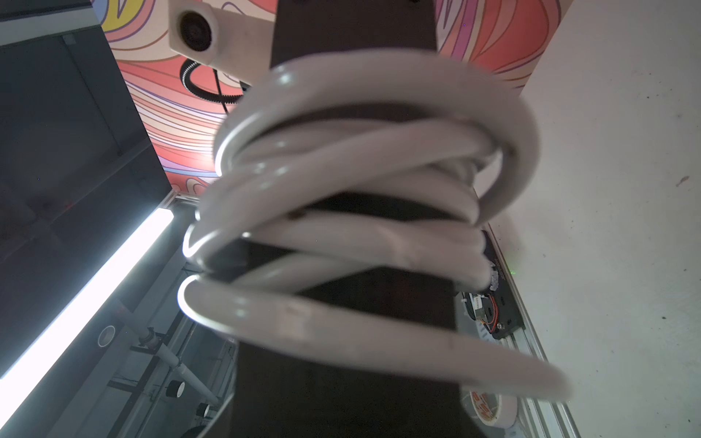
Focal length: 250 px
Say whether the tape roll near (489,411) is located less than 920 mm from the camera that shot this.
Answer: Yes.
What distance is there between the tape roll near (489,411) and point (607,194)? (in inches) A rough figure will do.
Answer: The segment joining the tape roll near (489,411) and point (607,194) has a length of 14 in.
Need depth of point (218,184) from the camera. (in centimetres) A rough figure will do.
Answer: Point (218,184) appears at a camera distance of 6 cm.
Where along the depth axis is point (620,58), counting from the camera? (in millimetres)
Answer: The distance from the camera to point (620,58) is 308 mm.
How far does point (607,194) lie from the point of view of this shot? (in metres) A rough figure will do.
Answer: The depth of point (607,194) is 0.30 m.
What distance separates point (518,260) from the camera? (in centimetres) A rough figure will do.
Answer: Point (518,260) sits 43 cm from the camera.
